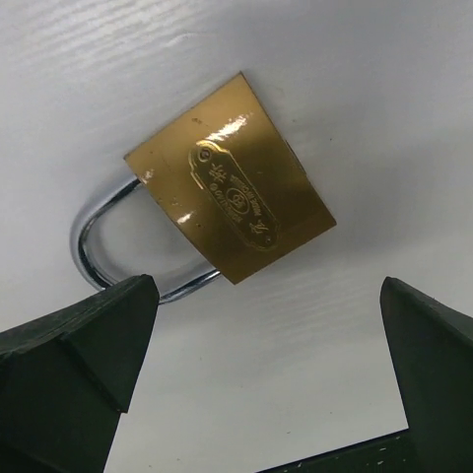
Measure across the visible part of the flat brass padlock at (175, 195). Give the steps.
True size ≈ 6.4 cm
Opposite edges: (142, 144), (234, 283)
Size in pixels = √((234 - 142)² + (283 - 144)²) = 167 px
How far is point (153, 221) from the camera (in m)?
0.16
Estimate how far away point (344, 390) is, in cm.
22.0
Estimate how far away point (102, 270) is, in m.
0.17
